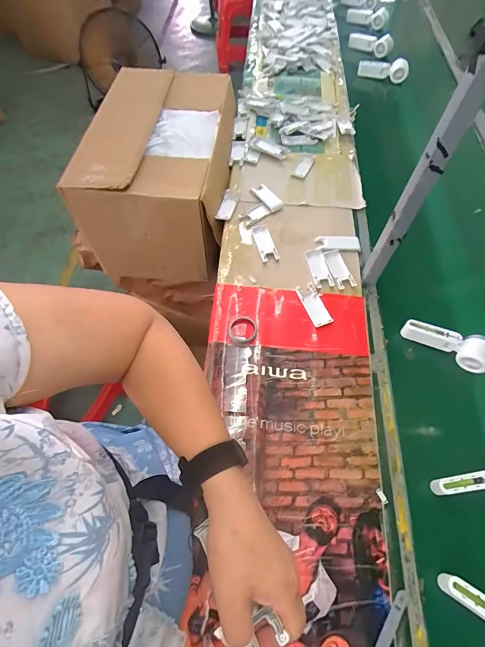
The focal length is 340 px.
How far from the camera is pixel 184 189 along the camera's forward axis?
2.751 ft

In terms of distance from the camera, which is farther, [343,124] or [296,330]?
[343,124]

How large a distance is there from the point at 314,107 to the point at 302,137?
190 millimetres

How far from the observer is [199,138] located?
0.910m

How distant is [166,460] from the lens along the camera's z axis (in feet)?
1.633

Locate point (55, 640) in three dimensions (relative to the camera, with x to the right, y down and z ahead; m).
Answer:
(-0.100, 0.169, 0.180)

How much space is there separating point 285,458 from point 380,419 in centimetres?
19.0

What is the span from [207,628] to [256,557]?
340mm

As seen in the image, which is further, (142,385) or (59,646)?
(142,385)

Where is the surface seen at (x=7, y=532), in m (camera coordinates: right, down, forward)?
(-0.125, 0.111, 0.179)

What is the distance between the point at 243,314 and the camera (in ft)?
2.334

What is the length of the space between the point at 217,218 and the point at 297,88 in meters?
0.678

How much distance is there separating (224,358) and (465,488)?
45.4cm

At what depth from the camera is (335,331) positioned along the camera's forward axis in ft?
2.268

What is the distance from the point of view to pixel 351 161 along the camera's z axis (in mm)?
959

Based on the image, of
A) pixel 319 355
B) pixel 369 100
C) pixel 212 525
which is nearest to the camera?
pixel 212 525

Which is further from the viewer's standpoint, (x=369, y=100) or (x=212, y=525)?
(x=369, y=100)

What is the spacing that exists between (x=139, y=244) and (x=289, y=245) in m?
0.401

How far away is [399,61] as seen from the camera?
3.823ft

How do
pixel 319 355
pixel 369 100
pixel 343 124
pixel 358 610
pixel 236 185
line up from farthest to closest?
pixel 369 100 → pixel 343 124 → pixel 236 185 → pixel 319 355 → pixel 358 610

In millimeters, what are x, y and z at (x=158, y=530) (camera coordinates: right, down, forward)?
(-92, 224, 367)

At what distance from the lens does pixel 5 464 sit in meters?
0.180

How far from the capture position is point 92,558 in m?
0.204
